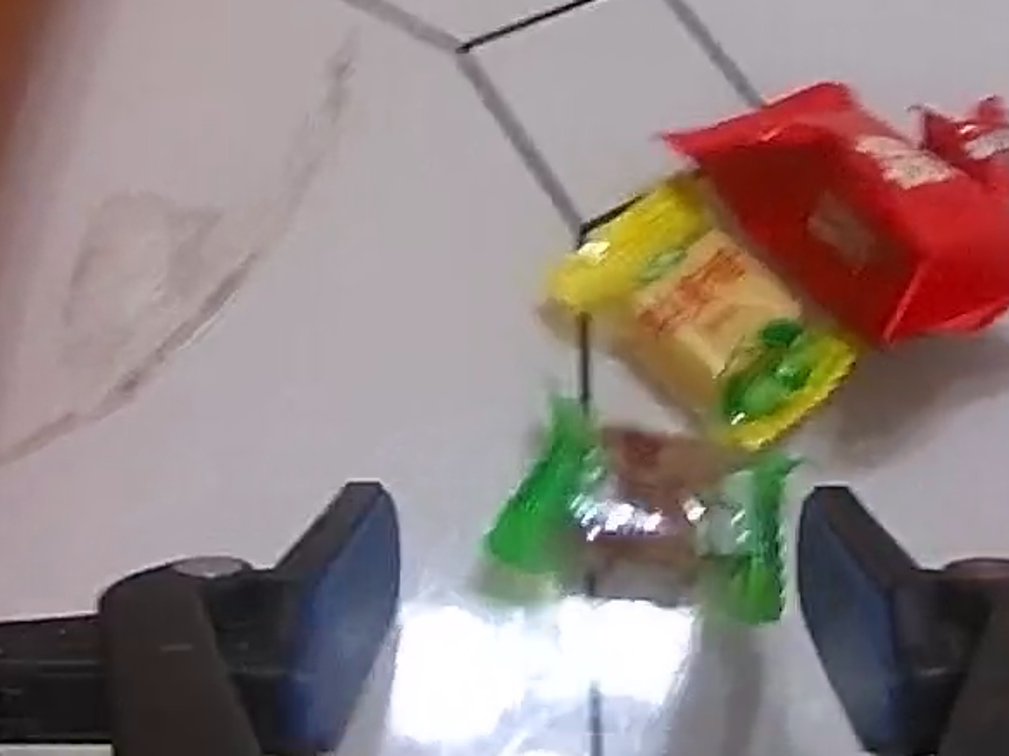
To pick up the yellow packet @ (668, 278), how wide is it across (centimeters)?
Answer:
2.6 centimetres
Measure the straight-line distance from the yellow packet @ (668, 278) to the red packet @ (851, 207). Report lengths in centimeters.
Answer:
3.2 centimetres
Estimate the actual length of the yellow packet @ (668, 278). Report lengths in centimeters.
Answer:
4.6 centimetres
